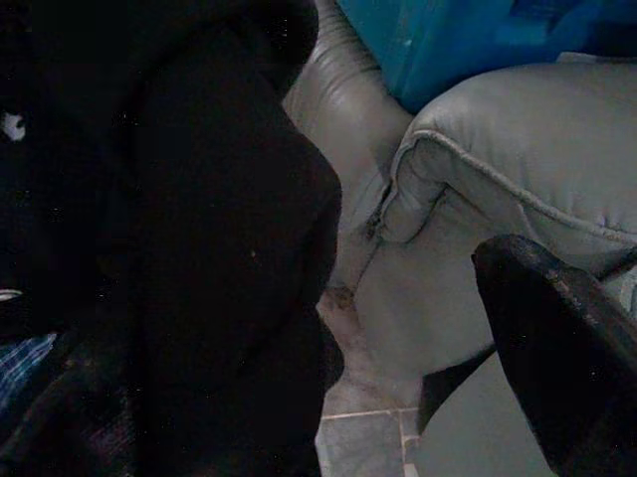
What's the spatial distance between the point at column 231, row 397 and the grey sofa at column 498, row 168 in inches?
11.2

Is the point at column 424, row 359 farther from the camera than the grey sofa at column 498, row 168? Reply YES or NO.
YES

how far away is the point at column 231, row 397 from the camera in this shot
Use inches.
2.8

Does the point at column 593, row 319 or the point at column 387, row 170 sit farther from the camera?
point at column 387, row 170

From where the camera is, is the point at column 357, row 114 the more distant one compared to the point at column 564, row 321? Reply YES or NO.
YES

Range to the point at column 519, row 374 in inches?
3.1

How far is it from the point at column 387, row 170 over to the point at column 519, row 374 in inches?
14.1

